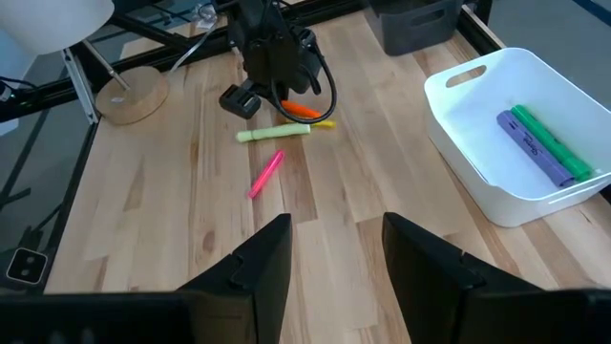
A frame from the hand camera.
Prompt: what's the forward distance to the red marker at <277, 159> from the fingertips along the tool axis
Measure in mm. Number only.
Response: 347

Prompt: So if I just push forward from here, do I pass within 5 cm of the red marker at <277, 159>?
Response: No

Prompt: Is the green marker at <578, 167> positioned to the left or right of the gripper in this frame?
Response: right

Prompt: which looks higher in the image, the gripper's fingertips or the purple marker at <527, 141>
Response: The purple marker at <527, 141>

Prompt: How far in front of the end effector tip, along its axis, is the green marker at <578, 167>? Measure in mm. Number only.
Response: 227

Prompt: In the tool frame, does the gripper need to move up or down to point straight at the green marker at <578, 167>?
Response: down

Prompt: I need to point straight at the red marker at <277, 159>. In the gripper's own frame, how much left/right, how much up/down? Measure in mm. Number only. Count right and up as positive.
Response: (-62, -91)

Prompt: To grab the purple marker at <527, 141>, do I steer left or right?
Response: right

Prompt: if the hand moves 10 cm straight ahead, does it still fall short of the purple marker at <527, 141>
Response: Yes

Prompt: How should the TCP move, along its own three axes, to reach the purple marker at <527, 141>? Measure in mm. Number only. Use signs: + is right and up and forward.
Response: (256, -43, 271)

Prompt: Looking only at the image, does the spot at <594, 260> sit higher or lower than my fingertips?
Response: Lower

